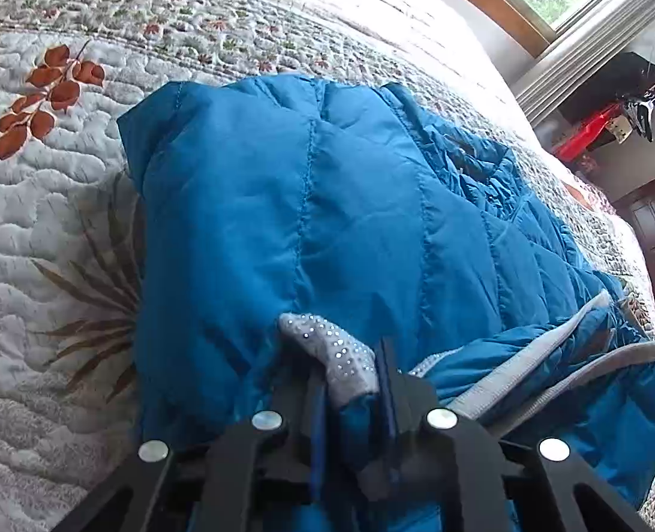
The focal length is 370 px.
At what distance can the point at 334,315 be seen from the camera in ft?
0.445

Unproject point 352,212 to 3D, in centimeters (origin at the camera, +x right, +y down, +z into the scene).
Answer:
(1.0, -2.3, 15.3)

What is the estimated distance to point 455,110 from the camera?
1.305 feet

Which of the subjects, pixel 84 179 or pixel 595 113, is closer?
pixel 84 179

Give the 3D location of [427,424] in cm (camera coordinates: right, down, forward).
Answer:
(2.2, 3.5, 7.4)

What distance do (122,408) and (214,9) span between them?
32.6 centimetres

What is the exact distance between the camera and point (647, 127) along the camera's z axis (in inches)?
59.88

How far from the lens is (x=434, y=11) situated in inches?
27.62

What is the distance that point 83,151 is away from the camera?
0.160m

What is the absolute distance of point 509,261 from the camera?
0.214m

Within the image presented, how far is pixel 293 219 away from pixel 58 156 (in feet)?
0.447

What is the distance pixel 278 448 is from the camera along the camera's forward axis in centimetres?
7.2

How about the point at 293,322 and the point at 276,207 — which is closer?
the point at 293,322

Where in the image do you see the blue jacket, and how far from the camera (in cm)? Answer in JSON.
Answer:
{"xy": [349, 204], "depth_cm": 15.4}

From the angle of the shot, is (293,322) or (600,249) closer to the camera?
(293,322)

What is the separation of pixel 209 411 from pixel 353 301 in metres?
0.067

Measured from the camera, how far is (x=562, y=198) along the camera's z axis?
0.486 meters

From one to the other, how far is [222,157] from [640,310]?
81.2cm
